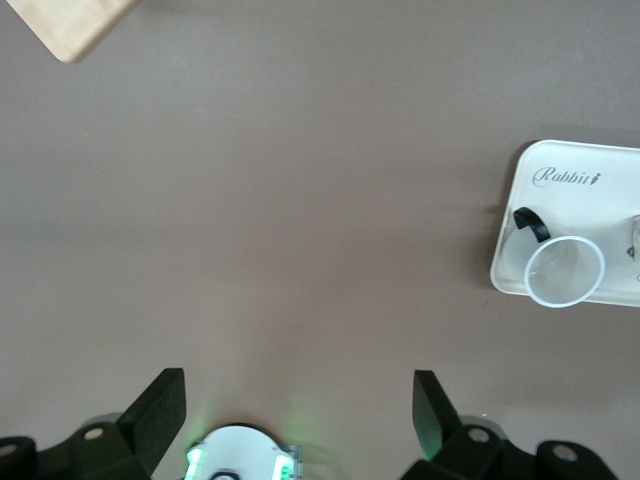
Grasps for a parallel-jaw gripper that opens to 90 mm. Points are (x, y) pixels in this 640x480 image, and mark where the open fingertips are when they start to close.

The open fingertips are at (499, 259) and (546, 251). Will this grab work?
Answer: Yes

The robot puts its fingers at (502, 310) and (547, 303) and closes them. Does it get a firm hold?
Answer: No

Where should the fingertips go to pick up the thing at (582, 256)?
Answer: [[497, 264], [546, 254]]

